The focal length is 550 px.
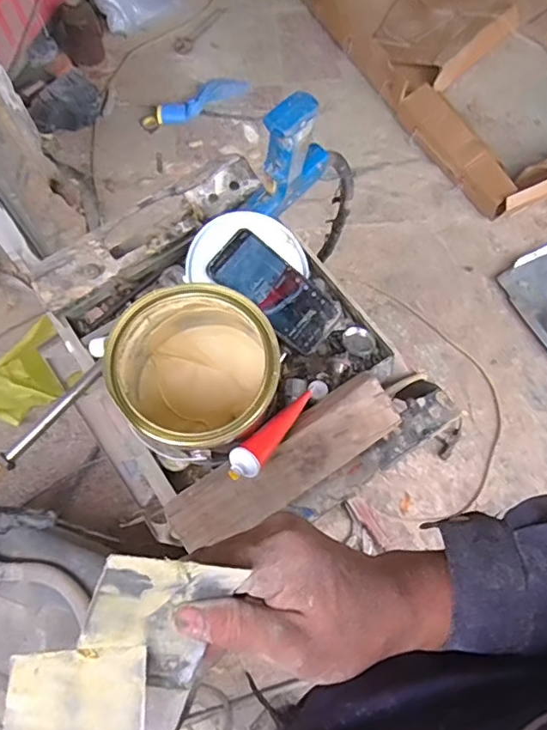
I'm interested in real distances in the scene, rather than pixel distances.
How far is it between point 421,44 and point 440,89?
21.8 centimetres

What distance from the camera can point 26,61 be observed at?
6.457 ft

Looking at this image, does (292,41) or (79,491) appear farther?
(292,41)

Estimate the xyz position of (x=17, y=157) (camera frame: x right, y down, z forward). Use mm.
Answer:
(-716, -580, 1538)

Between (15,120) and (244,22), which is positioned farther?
(244,22)

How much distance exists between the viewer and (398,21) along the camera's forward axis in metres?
2.098

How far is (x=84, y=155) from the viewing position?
1933 mm

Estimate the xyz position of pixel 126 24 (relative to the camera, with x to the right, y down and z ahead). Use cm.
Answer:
(-55.7, -129.1, 208.9)

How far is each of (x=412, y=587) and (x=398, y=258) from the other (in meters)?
1.512

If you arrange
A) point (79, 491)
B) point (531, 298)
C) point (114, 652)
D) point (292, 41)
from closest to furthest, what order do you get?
1. point (114, 652)
2. point (79, 491)
3. point (531, 298)
4. point (292, 41)

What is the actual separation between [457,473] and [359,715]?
1233 millimetres

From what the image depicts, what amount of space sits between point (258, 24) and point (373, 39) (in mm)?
513

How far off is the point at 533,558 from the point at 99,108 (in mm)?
2064

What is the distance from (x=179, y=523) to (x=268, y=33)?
2.195 meters

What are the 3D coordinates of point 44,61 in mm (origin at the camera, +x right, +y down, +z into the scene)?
(-874, -1157, 2098)

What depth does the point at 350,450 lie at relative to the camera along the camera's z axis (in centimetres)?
59.8

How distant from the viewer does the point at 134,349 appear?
579 mm

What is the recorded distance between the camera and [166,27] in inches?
83.81

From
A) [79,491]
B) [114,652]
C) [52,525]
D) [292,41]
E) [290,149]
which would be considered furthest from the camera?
[292,41]

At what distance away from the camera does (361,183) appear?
6.017ft

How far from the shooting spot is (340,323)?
68.0 cm

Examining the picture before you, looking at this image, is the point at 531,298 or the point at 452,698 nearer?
the point at 452,698

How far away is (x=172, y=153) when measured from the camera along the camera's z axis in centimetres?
191.8
